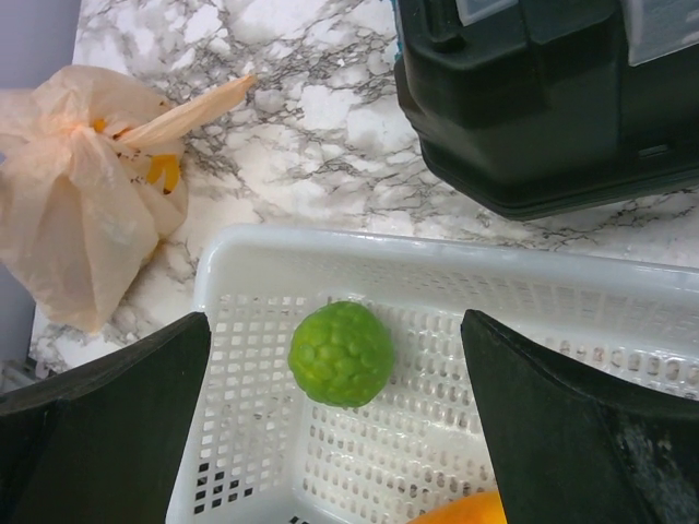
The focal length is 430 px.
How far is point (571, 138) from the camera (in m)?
0.140
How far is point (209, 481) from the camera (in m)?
0.319
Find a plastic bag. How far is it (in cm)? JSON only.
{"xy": [93, 191], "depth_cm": 36.6}
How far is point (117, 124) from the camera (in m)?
0.376
